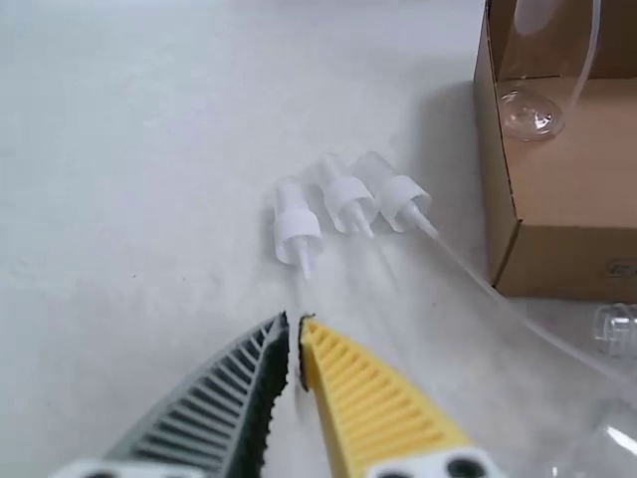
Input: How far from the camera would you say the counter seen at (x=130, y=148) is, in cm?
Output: About 27.8 cm
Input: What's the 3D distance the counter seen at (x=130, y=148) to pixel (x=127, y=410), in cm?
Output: About 16.0 cm
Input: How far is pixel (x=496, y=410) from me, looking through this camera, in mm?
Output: About 169 mm
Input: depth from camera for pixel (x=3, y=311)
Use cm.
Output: About 22.6 cm
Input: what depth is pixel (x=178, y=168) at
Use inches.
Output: About 10.3 in
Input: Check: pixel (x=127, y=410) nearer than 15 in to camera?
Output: Yes
